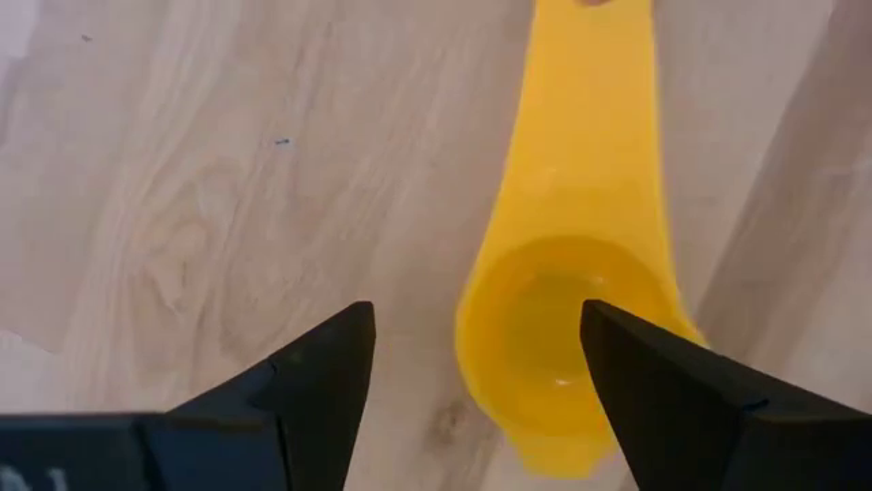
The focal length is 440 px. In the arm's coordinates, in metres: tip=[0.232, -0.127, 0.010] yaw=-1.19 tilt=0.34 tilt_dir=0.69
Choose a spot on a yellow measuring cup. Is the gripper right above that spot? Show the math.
Yellow measuring cup: pixel (566, 348)
Going straight down, the gripper lands at: (482, 312)
Offset right in the image ≈ 0.024 m
Offset up in the image ≈ -0.010 m
Image right, in the arm's axes = (cos(yaw), sin(yaw)) = (cos(-1.19), sin(-1.19)) = (0.372, -0.928)
Image up, in the arm's axes = (-sin(yaw), cos(yaw)) = (0.928, 0.372)
Move = offset right · image right + offset up · image up = 0.024 · (0.372, -0.928) + (-0.010) · (0.928, 0.372) = (0.000, -0.026) m
Target = tip + move = (0.232, -0.127) + (0.000, -0.026) = (0.232, -0.153) m
Length of the move = √(0.000² + (-0.026)²) = 0.026 m
Lined up (within 0.02 m)? 0.026 ≥ 0.02, so no
